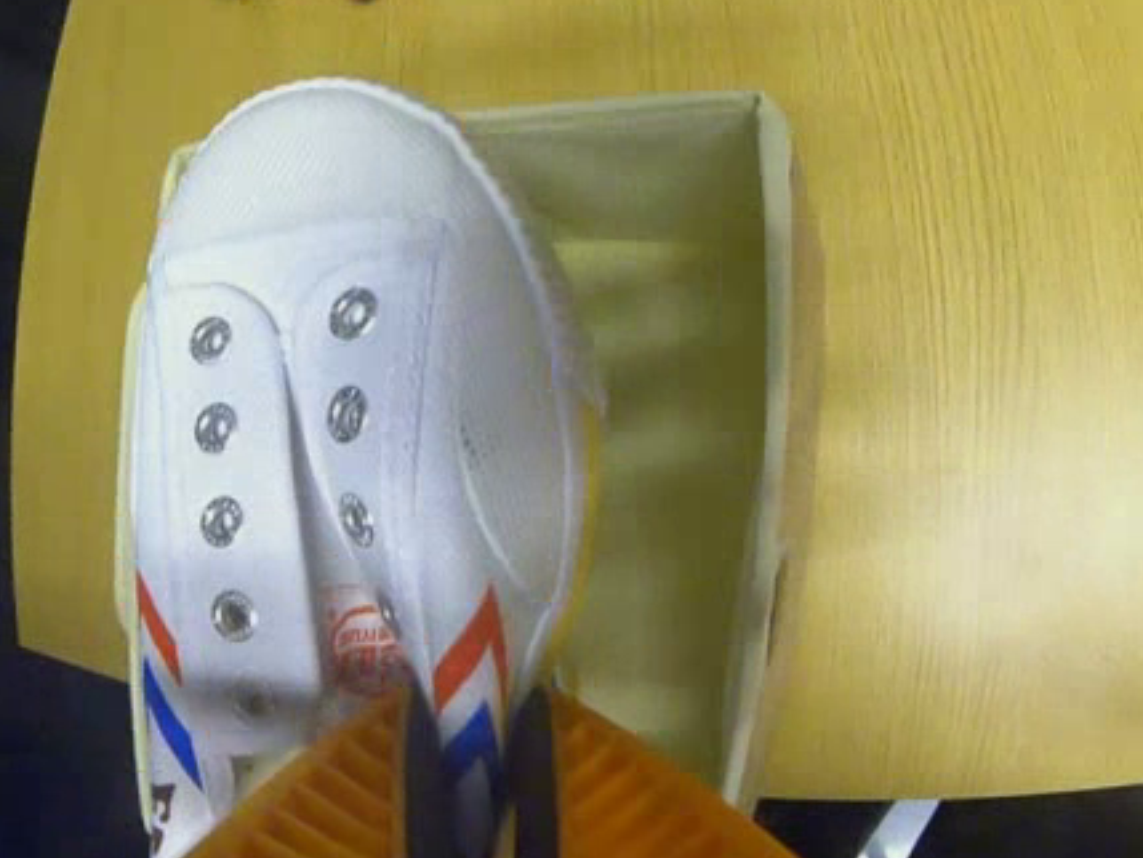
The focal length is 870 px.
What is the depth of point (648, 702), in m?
0.357
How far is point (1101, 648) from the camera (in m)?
0.284
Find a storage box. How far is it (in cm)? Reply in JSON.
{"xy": [672, 640], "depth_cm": 35.6}
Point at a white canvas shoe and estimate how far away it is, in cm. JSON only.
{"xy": [366, 414], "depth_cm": 13.3}
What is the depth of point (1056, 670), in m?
0.292
